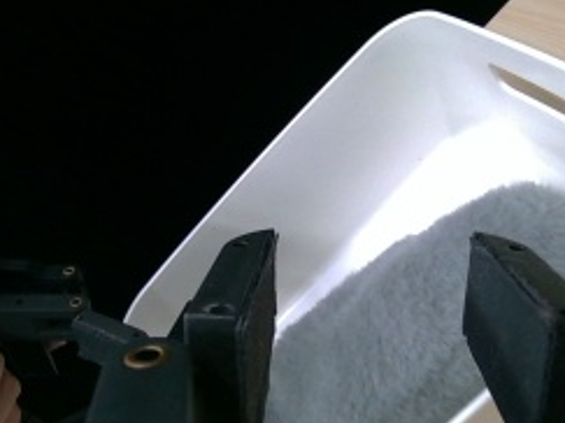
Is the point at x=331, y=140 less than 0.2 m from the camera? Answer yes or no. No
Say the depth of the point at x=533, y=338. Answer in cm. Close to 7.1 cm.
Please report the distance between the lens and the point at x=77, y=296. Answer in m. 0.224 m or so.
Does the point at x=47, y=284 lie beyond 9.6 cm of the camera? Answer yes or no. Yes
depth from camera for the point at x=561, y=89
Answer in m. Around 0.194 m.
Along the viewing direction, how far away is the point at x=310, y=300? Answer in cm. Close to 36.2 cm.
